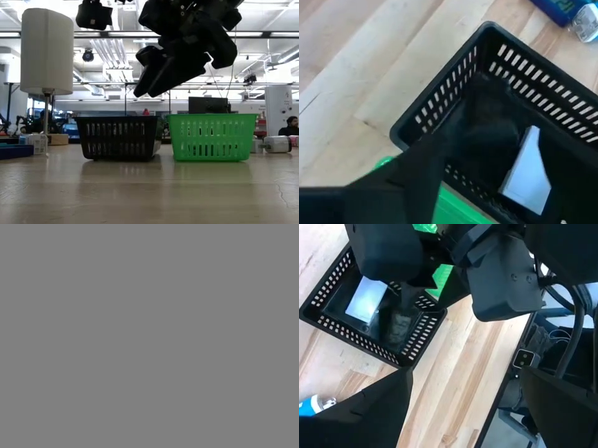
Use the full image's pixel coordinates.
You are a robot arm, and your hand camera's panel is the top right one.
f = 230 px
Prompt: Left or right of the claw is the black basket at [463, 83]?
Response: Left.

